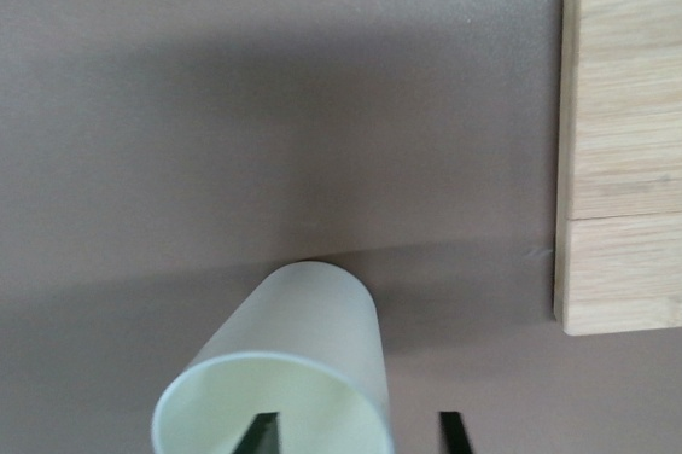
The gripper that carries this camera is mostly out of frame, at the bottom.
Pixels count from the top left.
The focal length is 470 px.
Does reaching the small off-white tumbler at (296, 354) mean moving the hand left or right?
Left.
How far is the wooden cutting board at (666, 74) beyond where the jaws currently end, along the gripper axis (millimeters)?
7 millimeters.
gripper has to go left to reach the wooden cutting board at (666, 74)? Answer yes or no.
No.
